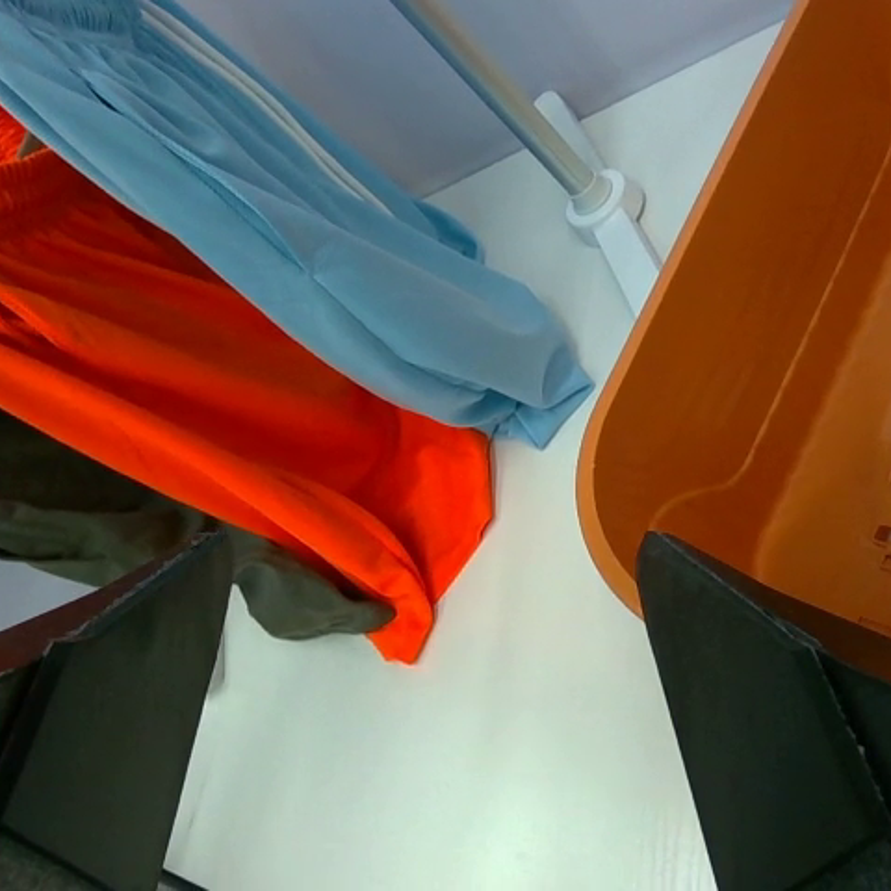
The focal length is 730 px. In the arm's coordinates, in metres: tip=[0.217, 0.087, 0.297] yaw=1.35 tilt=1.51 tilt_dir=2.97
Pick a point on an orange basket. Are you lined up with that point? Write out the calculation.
Orange basket: pixel (810, 416)
Where the gripper would land, going straight down: (845, 776)
Gap right in the picture ≈ 0.044 m (as if seen from straight overhead; perspective puts the point's pixel left of the landing spot)
Gap up in the picture ≈ 0.165 m
Picture right, in the arm's axes = (cos(yaw), sin(yaw)) = (cos(1.35), sin(1.35)) = (0.219, 0.976)
Picture up, in the arm's axes = (-sin(yaw), cos(yaw)) = (-0.976, 0.219)
Move = gap right × picture right + gap up × picture up = 0.044 × (0.219, 0.976) + 0.165 × (-0.976, 0.219) = (-0.151, 0.079) m
Goal = tip + move = (0.217, 0.087) + (-0.151, 0.079) = (0.066, 0.166) m
Length of the move = √((-0.151)² + 0.079²) = 0.170 m
Lined up (within 0.02 m)? 0.170 ≥ 0.02, so no
